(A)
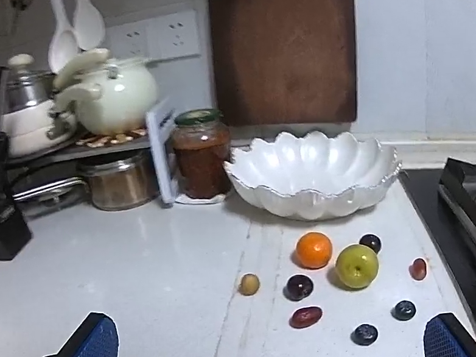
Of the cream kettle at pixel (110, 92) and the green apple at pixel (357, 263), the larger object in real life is the cream kettle.
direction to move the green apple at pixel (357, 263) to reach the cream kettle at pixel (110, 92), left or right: left
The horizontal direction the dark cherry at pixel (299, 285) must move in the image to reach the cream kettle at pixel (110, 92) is left.
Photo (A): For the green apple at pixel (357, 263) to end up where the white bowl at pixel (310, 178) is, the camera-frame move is 2.1 cm left, 11.5 cm up and 29.3 cm forward.
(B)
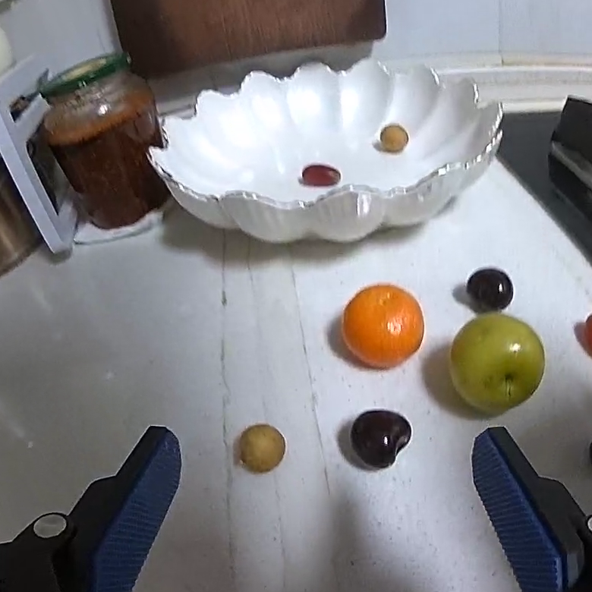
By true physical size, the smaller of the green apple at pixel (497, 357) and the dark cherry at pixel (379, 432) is the dark cherry.
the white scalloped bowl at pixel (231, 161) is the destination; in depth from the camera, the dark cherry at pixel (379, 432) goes farther
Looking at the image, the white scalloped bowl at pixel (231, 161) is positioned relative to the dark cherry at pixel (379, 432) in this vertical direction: up.
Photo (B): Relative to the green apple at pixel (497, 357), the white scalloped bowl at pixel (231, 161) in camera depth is farther.
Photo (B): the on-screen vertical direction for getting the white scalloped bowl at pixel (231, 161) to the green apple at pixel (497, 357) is down
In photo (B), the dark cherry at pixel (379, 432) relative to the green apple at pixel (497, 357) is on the left.
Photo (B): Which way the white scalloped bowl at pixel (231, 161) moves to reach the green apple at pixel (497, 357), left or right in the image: right.
